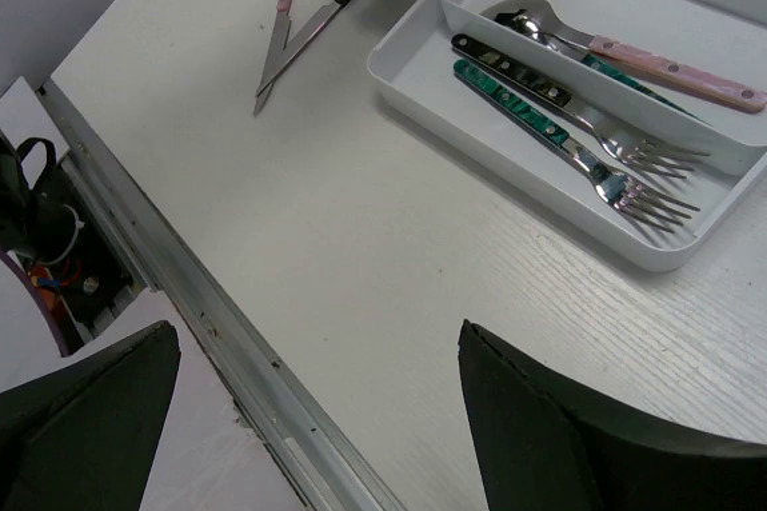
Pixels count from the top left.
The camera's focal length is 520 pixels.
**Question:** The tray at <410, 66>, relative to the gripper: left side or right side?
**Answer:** right

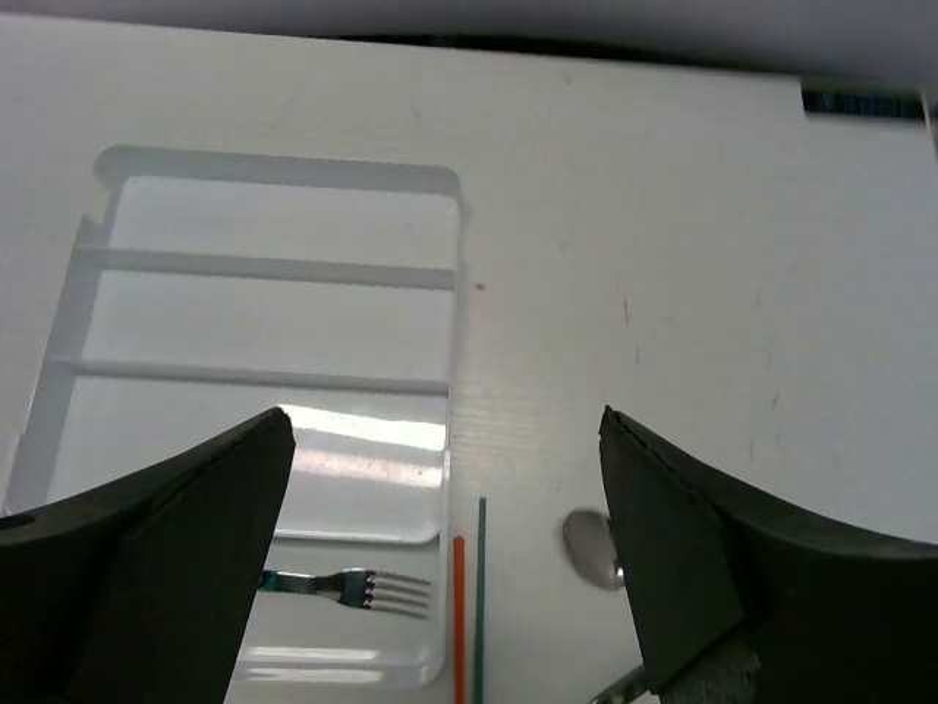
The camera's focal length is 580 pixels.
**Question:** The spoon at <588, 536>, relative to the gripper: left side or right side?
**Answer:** right

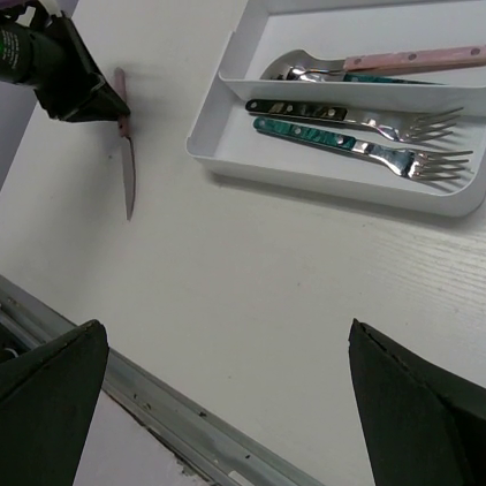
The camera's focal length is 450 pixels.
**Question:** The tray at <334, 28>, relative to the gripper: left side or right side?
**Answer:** right

